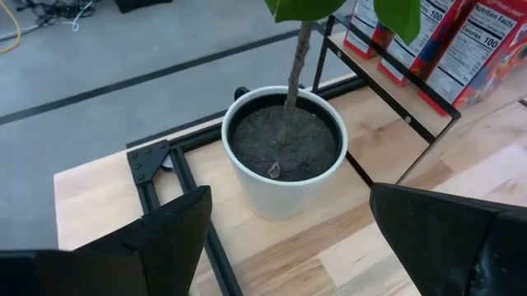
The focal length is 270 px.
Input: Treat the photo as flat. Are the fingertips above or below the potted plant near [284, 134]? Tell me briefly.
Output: The fingertips appear below the potted plant near [284, 134] in the photo.
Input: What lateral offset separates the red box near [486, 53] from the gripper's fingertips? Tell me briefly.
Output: From here, 18.2 centimeters right.
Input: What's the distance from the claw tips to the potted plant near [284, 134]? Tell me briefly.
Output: Distance is 17.5 centimeters.
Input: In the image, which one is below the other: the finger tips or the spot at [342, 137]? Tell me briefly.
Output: In the image, the finger tips are below the spot at [342, 137].
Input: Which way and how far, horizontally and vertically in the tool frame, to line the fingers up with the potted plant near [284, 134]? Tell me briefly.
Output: Go 0.9 centimeters right and 2.4 centimeters down.
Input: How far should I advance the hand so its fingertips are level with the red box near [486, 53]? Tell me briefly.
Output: 15.0 centimeters more.
